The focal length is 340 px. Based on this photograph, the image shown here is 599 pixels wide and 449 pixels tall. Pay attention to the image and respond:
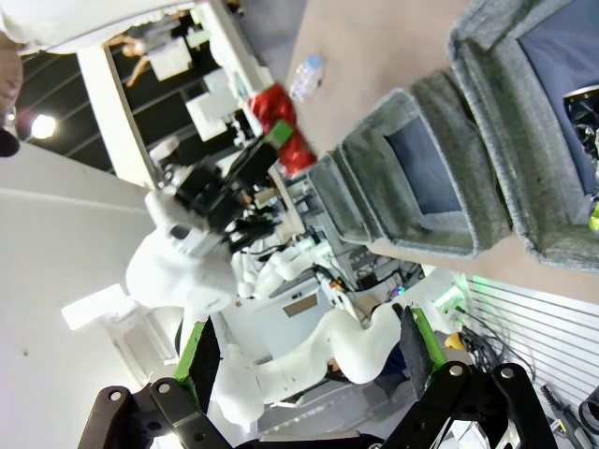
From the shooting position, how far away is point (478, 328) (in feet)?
2.699

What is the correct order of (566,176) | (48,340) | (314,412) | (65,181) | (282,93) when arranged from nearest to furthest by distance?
(566,176), (282,93), (48,340), (65,181), (314,412)

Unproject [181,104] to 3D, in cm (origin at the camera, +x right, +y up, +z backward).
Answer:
(-205.8, 235.0, -563.4)

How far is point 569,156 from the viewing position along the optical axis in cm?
23.7

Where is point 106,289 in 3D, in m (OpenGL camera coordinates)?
(-1.614, -0.466, -2.595)

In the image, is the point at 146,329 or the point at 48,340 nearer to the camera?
the point at 48,340

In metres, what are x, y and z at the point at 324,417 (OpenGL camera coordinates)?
(0.348, -2.210, -3.735)

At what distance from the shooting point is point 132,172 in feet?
17.187

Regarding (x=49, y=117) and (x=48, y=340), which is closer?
(x=48, y=340)

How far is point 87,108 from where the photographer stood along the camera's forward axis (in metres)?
4.880

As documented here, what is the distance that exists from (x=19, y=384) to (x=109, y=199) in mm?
2751

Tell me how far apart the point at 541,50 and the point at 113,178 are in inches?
179.93

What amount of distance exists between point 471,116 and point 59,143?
6239 mm

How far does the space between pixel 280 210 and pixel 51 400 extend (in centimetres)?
210.6

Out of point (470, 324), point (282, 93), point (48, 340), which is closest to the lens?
point (282, 93)

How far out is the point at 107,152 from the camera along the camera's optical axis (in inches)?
200.25

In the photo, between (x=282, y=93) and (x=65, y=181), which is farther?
(x=65, y=181)

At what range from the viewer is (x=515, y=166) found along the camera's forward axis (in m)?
0.262

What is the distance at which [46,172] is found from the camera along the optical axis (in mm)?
2386

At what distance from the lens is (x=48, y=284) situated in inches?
73.97

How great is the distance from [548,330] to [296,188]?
2.042 meters

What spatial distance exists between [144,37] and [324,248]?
336.5 cm

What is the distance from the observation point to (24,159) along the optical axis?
208.3cm
